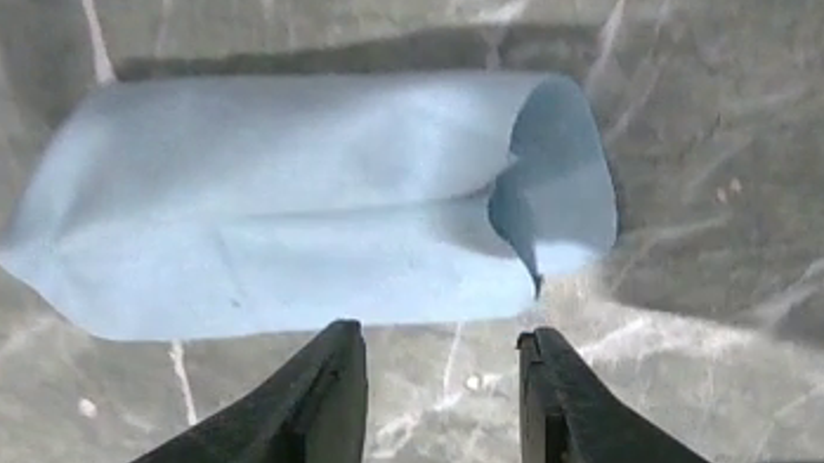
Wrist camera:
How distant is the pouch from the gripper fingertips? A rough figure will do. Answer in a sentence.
The gap is 4cm.
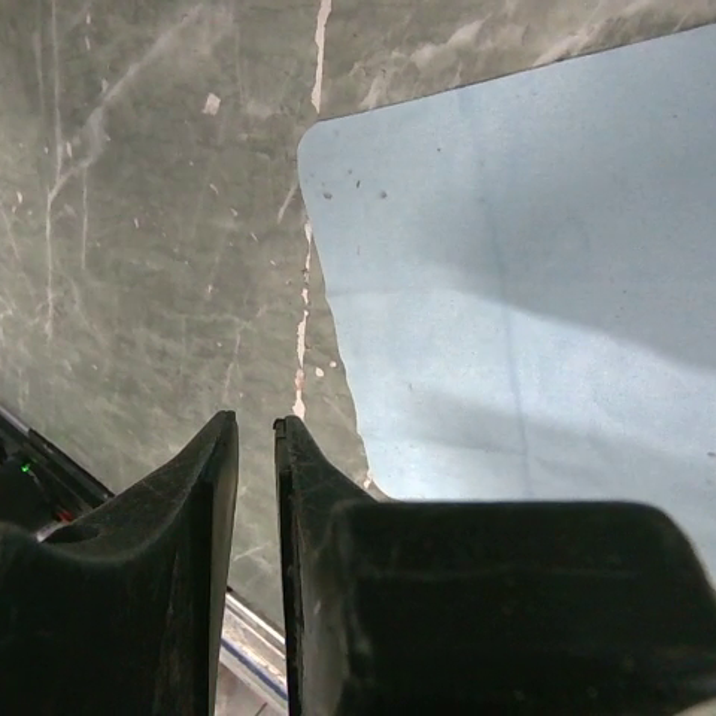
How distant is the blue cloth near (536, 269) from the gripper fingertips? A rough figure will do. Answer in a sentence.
The gap is 8cm.
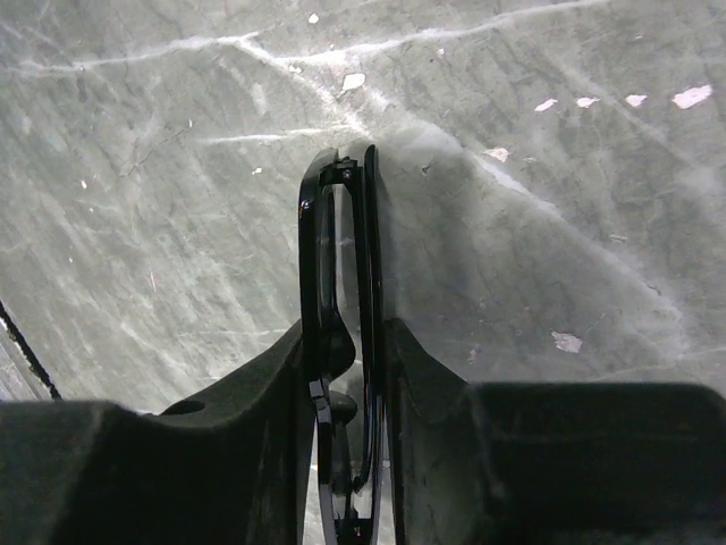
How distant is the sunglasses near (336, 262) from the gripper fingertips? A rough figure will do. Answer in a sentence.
The gap is 2cm.
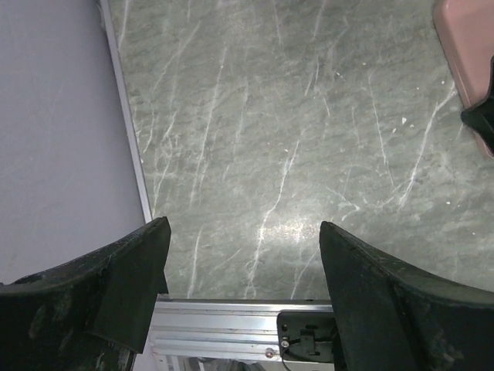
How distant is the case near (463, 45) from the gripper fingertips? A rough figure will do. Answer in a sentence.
The gap is 29cm.
